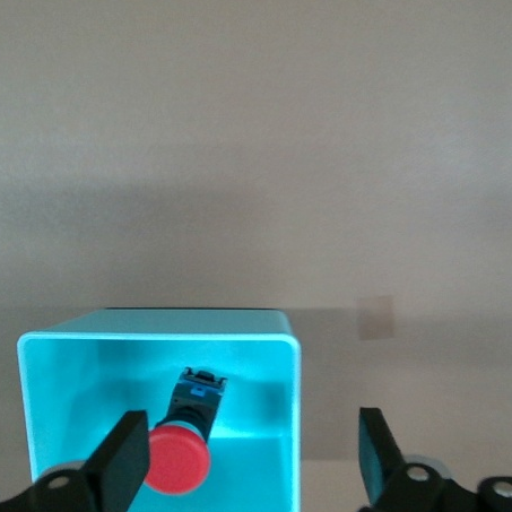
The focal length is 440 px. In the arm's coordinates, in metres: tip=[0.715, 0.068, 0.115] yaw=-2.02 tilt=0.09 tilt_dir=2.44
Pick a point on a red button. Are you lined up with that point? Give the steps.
Red button: pixel (181, 458)
Spot straight below the gripper: (271, 322)
Error right in the image ~ -0.042 m
Error up in the image ~ -0.042 m
Image right, in the arm's axes = (cos(yaw), sin(yaw)) = (cos(-2.02), sin(-2.02)) = (-0.434, -0.901)
Image up, in the arm's axes = (-sin(yaw), cos(yaw)) = (0.901, -0.434)
Move = error right * image right + error up * image up = -0.042 * (-0.434, -0.901) + (-0.042) * (0.901, -0.434) = (-0.020, 0.056) m
Target = tip + move = (0.715, 0.068) + (-0.020, 0.056) = (0.695, 0.124) m
Length of the move = sqrt((-0.020)**2 + 0.056**2) = 0.059 m
Lined up (within 0.02 m)? 0.059 >= 0.02, so no
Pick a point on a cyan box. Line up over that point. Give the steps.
Cyan box: pixel (76, 381)
Spot straight below the gripper: (271, 322)
Error right in the image ~ -0.118 m
Error up in the image ~ -0.026 m
Image right, in the arm's axes = (cos(yaw), sin(yaw)) = (cos(-2.02), sin(-2.02)) = (-0.434, -0.901)
Image up, in the arm's axes = (-sin(yaw), cos(yaw)) = (0.901, -0.434)
Move = error right * image right + error up * image up = -0.118 * (-0.434, -0.901) + (-0.026) * (0.901, -0.434) = (0.028, 0.118) m
Target = tip + move = (0.715, 0.068) + (0.028, 0.118) = (0.743, 0.186) m
Length of the move = sqrt(0.028**2 + 0.118**2) = 0.121 m
Lined up before moving (within 0.02 m)? 0.121 >= 0.02, so no
